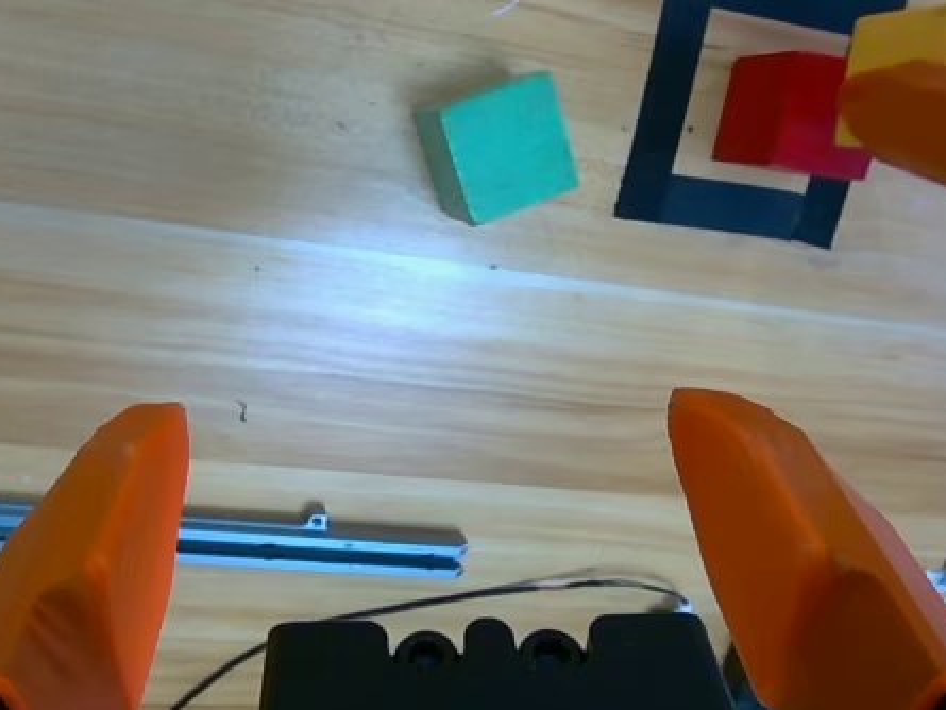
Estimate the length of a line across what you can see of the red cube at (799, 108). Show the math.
Actual size ≈ 4.0 cm
Endpoints: (789, 171), (809, 52)
Size in pixels = √((809 - 789)² + (171 - 52)²) = 121 px
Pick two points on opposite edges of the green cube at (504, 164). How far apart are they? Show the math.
Actual size ≈ 4.1 cm
Endpoints: (479, 89), (519, 208)
Size in pixels = √((519 - 479)² + (208 - 89)²) = 126 px
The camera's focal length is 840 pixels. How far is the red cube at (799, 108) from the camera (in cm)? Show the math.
Distance from the camera = focal length · actual size / size in pixels = 840 · 4.0 / 121 = 27.8 cm
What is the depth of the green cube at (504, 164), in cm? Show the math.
Distance from the camera = focal length · actual size / size in pixels = 840 · 4.1 / 126 = 27.3 cm
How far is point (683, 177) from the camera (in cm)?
33.4
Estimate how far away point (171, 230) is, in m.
0.306
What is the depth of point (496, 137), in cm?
27.5
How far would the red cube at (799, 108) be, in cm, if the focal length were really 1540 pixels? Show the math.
Distance from the camera = focal length · actual size / size in pixels = 1540 · 4.0 / 121 = 50.9 cm
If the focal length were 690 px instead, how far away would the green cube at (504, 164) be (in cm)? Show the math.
Distance from the camera = focal length · actual size / size in pixels = 690 · 4.1 / 126 = 22.5 cm
